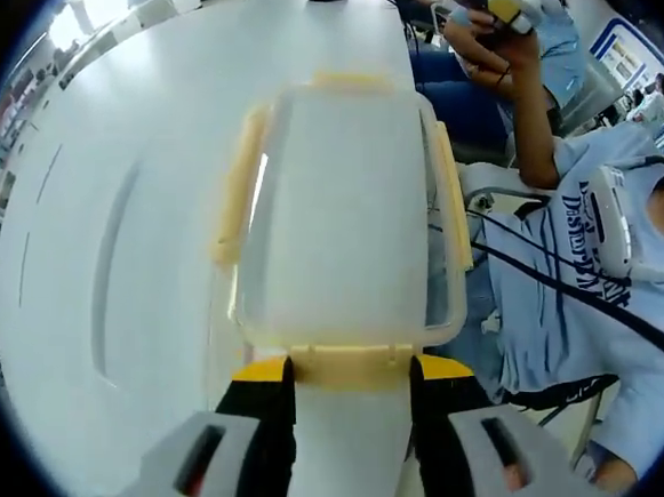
the surface at <336, 128> minus the surface at <215, 373> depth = 3.4 cm
distance from camera to the surface at <335, 105> = 16.3 cm
distance from camera to the surface at <264, 263> = 13.4 cm
sensor-to-surface at <372, 147> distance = 15.1 cm
